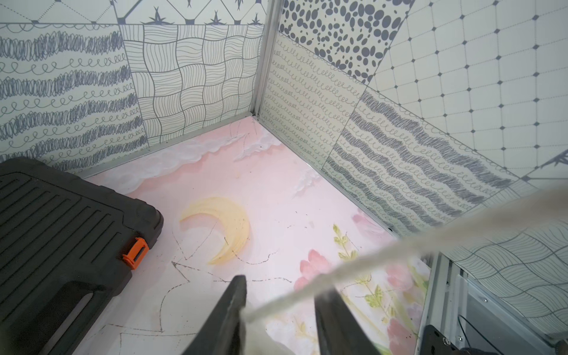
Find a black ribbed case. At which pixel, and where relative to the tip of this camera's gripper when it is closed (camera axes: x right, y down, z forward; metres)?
[61,230], offset (-0.326, 0.030, 0.200)

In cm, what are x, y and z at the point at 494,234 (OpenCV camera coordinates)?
(50.5, 13.7, 46.9)

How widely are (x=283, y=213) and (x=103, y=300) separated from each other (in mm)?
354

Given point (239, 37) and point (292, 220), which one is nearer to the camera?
point (292, 220)

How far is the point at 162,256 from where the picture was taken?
377 millimetres

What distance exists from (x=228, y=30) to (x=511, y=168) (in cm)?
70.4

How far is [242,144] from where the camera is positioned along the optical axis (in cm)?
63.6

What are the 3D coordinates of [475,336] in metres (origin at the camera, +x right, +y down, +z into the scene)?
(0.432, 0.338, 0.439)

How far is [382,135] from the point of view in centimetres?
53.8

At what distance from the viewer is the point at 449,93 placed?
41.4 centimetres

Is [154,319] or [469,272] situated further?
[469,272]

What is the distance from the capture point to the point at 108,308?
1.026ft

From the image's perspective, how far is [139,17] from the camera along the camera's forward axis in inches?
14.55

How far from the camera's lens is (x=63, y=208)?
31.3cm

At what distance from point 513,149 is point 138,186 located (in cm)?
78.6

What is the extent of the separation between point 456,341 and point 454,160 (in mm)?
366

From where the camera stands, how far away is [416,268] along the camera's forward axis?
0.516 meters

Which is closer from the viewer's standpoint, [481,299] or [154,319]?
[154,319]

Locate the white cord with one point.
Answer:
(400, 243)
